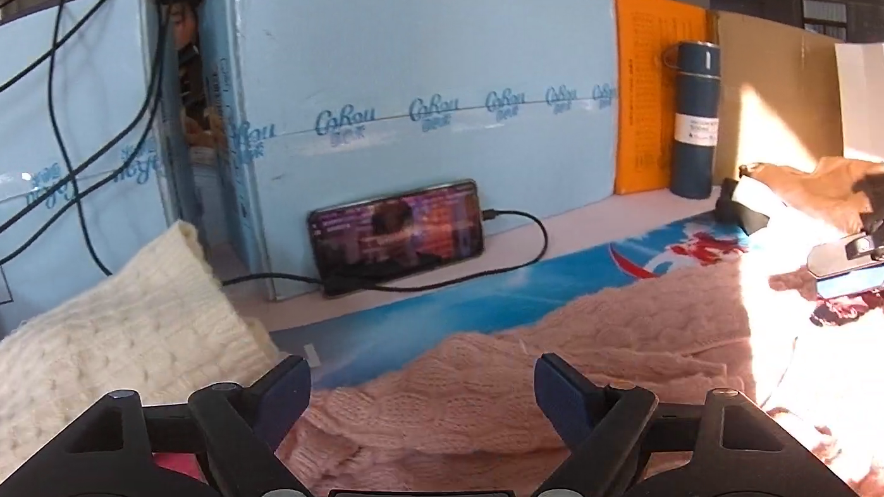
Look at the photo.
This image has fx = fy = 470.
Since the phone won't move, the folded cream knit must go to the right in the image to meet it.
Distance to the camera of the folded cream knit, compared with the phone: closer.
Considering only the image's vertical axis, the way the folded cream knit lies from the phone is down.
